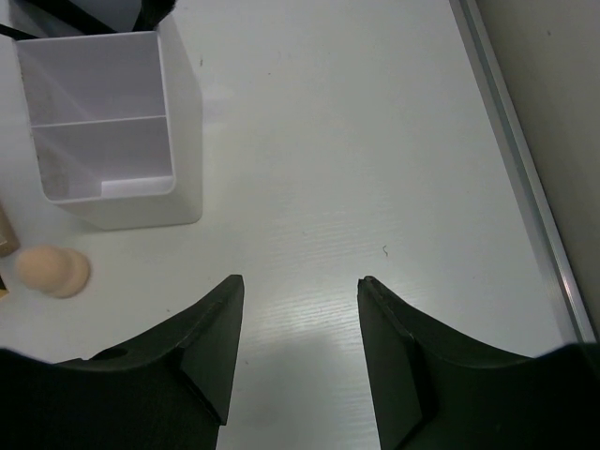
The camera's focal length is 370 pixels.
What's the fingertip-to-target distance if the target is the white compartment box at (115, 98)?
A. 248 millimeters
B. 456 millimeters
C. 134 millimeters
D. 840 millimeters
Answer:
A.
